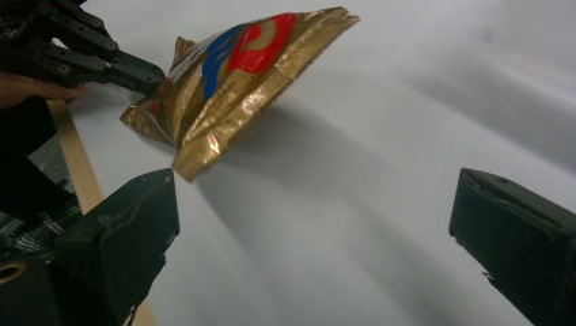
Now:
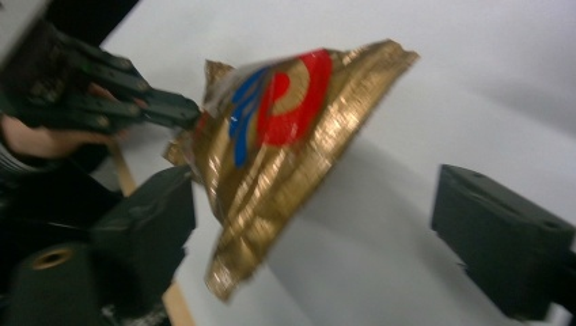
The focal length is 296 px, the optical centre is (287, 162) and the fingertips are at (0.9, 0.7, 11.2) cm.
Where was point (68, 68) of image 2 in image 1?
[36, 13]
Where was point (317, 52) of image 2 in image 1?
[284, 14]
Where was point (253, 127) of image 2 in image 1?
[224, 67]
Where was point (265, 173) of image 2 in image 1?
[232, 90]
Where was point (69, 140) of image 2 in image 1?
[18, 90]
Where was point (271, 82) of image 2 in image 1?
[245, 32]
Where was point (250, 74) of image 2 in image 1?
[226, 30]
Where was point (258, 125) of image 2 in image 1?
[229, 64]
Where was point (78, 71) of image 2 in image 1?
[45, 18]
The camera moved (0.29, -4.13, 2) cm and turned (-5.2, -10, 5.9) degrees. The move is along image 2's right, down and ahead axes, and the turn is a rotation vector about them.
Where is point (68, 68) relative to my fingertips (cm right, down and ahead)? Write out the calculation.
Same point in image 1: (36, 13)
Lens distortion: small
Without the rotation = (36, 13) rotated by (5.2, 10, -5.9) degrees = (92, 21)
Shift in y = 21 - 68 = -47 px
Pixels from centre = 21 - 162 = -141 px
Depth = (focal length * move down - pixels from centre * move ahead) / shift = (296 * (-4.13) - (-141) * 2) / (-47) = (-1222.48 - (-282)) / (-47) = -940.48 / (-47) = 20.0 cm
Right of the camera = (x - centre x) * depth / focal length = (68 - 287) * 20.0 / 296 = -14.8 cm
Down from the camera = (y - centre y) * depth / focal length = (68 - 162) * 20.0 / 296 = -6.4 cm
From the fingertips = (right, down, depth) - fingertips = (-14.8, -6.4, 20.0) - (0.9, 0.7, 11.2) = (-15.7, -7.1, 8.8) cm
Between the fingers? no
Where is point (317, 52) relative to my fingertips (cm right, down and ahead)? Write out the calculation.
Same point in image 1: (284, 14)
Lens distortion: small
Without the rotation = (284, 14) rotated by (5.2, 10, -5.9) degrees = (320, -24)
Shift in y = -24 - 52 = -76 px
Pixels from centre = -24 - 162 = -186 px
Depth = (focal length * move down - pixels from centre * move ahead) / shift = (296 * (-4.13) - (-186) * 2) / (-76) = (-1222.48 - (-372)) / (-76) = -850.48 / (-76) = 11.2 cm
Right of the camera = (x - centre x) * depth / focal length = (317 - 287) * 11.2 / 296 = 1.1 cm
Down from the camera = (y - centre y) * depth / focal length = (52 - 162) * 11.2 / 296 = -4.2 cm
From the fingertips = (right, down, depth) - fingertips = (1.1, -4.2, 11.2) - (0.9, 0.7, 11.2) = (0.2, -4.9, 0.0) cm
Between the fingers? no
